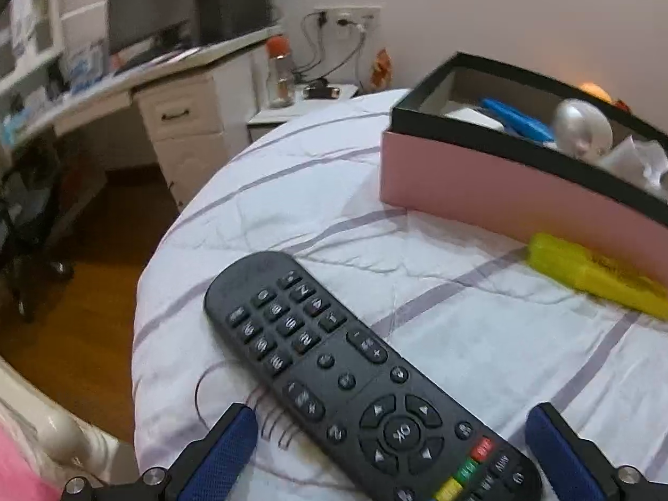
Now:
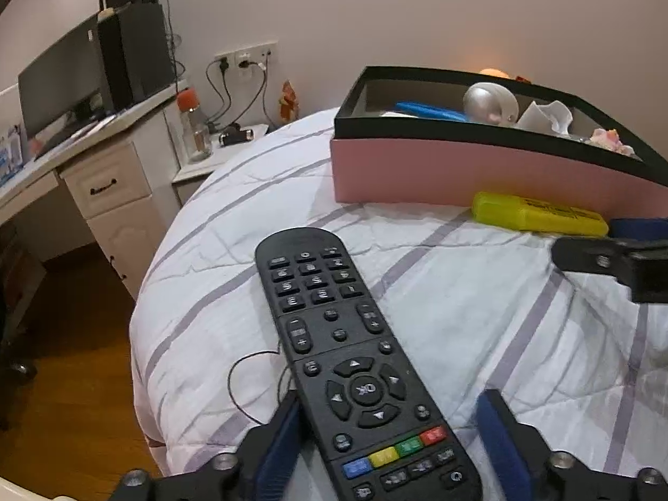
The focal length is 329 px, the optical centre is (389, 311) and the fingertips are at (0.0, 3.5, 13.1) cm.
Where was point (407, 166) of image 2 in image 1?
[467, 180]
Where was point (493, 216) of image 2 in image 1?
[548, 265]
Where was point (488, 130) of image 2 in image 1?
[567, 163]
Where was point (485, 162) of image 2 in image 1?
[554, 199]
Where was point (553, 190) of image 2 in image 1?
[624, 249]
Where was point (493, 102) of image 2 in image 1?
[583, 126]
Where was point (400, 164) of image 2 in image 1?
[459, 177]
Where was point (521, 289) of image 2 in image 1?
[550, 367]
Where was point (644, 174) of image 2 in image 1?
out of view
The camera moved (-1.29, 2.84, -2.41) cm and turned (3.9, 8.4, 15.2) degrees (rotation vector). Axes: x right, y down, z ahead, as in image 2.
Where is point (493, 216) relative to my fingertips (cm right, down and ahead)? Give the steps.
In image 1: (548, 265)
Lens distortion: large, but it mostly cancels out here
Without the rotation = (548, 265) rotated by (-3.9, -8.4, -15.2) degrees = (478, 258)
Shift in y = 258 - 216 = 42 px
Pixels from centre = 258 - 311 = -53 px
Depth = (focal length * move down - pixels from centre * move ahead) / shift = (329 * 2.84 - (-53) * (-2.41)) / 42 = (934.36 - 127.73) / 42 = 806.63 / 42 = 19.2 cm
Right of the camera: about 6.5 cm
Down from the camera: about -5.9 cm
From the fingertips = (right, down, depth) - fingertips = (6.5, -5.9, 19.2) - (0.0, 3.5, 13.1) = (6.5, -9.4, 6.1) cm
Between the fingers? no
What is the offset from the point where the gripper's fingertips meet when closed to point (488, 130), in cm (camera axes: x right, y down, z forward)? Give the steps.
In image 1: (567, 163)
Lens distortion: large, but it mostly cancels out here
Without the rotation = (567, 163) rotated by (-3.9, -8.4, -15.2) degrees = (468, 165)
Shift in y = 165 - 130 = 35 px
Pixels from centre = 165 - 311 = -146 px
Depth = (focal length * move down - pixels from centre * move ahead) / shift = (329 * 2.84 - (-146) * (-2.41)) / 35 = (934.36 - 351.86) / 35 = 582.5 / 35 = 16.6 cm
Right of the camera: about 5.8 cm
Down from the camera: about -10.6 cm
From the fingertips = (right, down, depth) - fingertips = (5.8, -10.6, 16.6) - (0.0, 3.5, 13.1) = (5.8, -14.1, 3.5) cm
Between the fingers? no
